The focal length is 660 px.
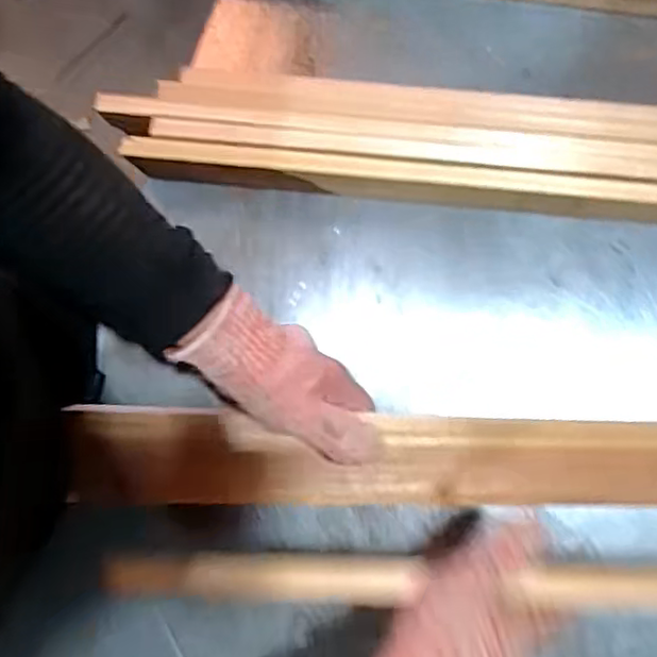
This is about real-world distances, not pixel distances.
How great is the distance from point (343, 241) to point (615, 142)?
0.23m

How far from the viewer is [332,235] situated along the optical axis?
0.55 m

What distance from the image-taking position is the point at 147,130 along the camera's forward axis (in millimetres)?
512

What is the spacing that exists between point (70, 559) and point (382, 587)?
239 millimetres

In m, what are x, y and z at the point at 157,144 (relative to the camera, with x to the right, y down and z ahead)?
(-0.127, -0.140, 0.506)

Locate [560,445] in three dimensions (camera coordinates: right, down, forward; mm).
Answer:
(163, 81, 463)

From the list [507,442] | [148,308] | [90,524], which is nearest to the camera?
[148,308]

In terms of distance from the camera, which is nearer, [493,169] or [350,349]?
[493,169]

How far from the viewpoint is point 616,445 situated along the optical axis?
0.46 meters

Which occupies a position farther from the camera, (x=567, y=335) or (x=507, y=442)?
(x=567, y=335)

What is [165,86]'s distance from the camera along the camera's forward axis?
0.51 metres

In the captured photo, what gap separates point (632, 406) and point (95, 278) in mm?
396

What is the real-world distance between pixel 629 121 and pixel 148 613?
1.643 ft

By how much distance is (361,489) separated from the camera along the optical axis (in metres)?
0.47

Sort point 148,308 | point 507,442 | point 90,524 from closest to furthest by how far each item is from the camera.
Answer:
point 148,308
point 507,442
point 90,524

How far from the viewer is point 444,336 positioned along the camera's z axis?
543mm

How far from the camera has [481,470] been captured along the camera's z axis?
18.26 inches

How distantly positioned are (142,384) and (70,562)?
0.413 feet

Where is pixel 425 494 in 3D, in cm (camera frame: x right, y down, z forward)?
(6.8, 11.1, 46.7)

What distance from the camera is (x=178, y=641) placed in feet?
1.71

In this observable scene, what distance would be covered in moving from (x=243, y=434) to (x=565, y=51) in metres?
0.41

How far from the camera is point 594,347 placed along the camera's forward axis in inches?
20.40

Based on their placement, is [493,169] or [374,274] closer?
[493,169]
